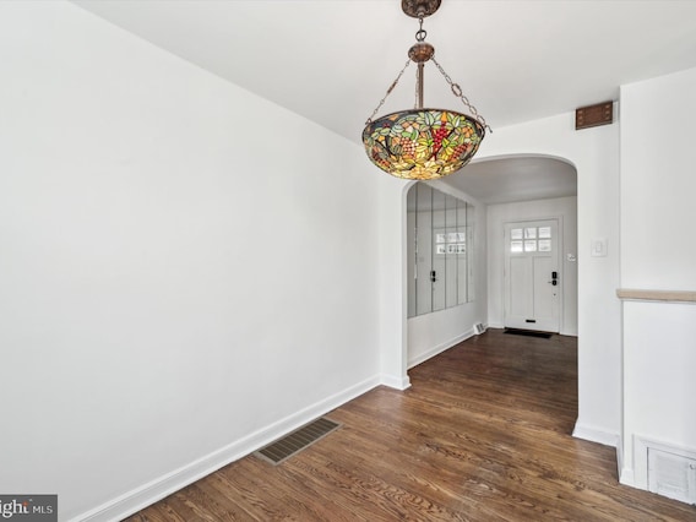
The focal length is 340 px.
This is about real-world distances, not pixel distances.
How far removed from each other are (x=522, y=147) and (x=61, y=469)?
3.52 m

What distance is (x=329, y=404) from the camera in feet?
9.74

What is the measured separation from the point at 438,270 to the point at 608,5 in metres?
3.62

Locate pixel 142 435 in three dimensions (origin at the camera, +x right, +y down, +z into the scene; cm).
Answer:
(-108, 93, 186)

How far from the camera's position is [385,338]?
3593mm

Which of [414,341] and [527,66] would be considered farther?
[414,341]

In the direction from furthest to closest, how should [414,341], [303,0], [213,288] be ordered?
1. [414,341]
2. [213,288]
3. [303,0]

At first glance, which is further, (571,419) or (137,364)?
(571,419)

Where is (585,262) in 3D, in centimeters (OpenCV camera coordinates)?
(178, 1, 246)

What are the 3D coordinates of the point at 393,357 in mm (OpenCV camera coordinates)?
(485, 1002, 3524)

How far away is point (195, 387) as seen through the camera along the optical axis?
209 centimetres

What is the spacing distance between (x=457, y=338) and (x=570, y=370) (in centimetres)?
171

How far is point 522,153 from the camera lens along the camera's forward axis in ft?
9.10

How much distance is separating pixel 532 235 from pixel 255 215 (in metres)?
5.64

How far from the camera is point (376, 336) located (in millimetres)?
3582

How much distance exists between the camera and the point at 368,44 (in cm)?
184

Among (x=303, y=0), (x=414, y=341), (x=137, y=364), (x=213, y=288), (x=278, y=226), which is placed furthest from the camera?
(x=414, y=341)

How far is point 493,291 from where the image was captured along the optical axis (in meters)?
6.68

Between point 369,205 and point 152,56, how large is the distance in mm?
2094

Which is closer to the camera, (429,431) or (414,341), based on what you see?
(429,431)

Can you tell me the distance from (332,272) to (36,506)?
2.16 metres

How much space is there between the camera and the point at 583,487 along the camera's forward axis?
1882 mm

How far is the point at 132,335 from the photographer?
1.84 metres
